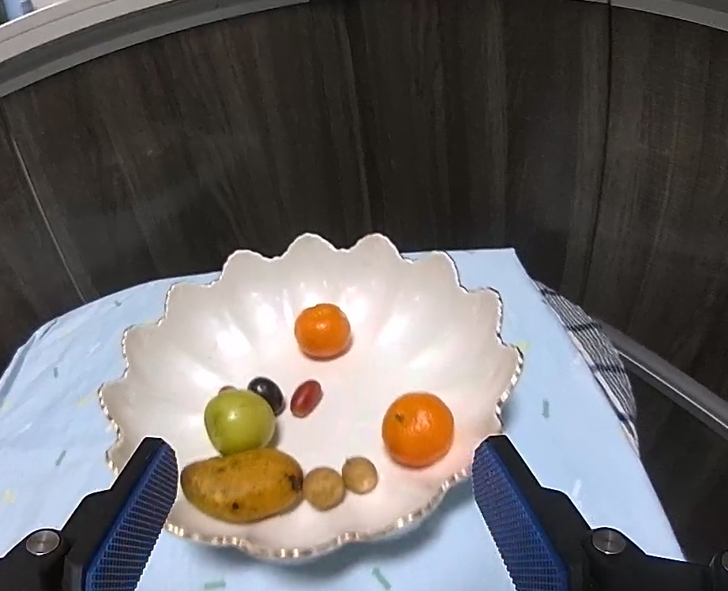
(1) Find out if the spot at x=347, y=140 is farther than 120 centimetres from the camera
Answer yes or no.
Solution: no
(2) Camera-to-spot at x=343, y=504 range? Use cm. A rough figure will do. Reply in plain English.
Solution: It's roughly 28 centimetres from the lens.
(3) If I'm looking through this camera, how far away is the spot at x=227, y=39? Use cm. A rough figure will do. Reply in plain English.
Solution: Roughly 51 centimetres from the viewpoint.
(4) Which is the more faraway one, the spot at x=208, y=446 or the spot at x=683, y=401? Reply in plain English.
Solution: The spot at x=683, y=401 is further.
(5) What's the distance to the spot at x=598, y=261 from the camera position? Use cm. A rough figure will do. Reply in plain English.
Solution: Looks like 44 centimetres.
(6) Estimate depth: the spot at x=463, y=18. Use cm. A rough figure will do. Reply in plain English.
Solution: Somewhere near 43 centimetres.
